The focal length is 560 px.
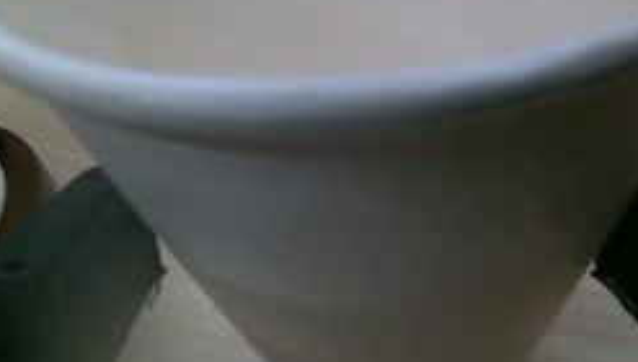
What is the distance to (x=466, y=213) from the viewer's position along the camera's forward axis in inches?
1.60

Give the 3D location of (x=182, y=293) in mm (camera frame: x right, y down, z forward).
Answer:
(-37, 30, 153)

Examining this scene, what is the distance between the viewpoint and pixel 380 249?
0.044 m

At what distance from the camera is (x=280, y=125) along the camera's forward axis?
3.2 cm

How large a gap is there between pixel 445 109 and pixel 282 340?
0.192 ft

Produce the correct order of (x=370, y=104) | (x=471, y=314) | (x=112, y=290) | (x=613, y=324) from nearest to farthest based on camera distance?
(x=370, y=104) → (x=471, y=314) → (x=112, y=290) → (x=613, y=324)

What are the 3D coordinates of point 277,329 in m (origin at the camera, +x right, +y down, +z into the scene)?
(-0.006, 0.020, 0.078)

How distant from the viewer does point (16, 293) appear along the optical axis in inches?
2.45

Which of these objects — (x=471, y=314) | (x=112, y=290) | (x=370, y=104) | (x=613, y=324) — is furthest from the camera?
(x=613, y=324)

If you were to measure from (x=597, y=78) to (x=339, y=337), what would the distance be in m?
0.053

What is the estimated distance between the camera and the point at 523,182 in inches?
1.54

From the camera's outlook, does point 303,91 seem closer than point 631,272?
Yes

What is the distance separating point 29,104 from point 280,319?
18.8cm

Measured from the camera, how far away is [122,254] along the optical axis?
79 mm

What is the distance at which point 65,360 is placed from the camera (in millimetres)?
67

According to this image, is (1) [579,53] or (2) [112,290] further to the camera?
(2) [112,290]

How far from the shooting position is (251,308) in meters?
0.075

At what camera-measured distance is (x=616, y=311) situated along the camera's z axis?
132mm

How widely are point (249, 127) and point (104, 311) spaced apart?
0.175 ft

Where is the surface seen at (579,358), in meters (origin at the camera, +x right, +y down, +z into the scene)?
(0.059, 0.040, 0.127)

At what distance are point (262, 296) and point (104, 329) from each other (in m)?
0.024

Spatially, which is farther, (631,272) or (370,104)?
(631,272)
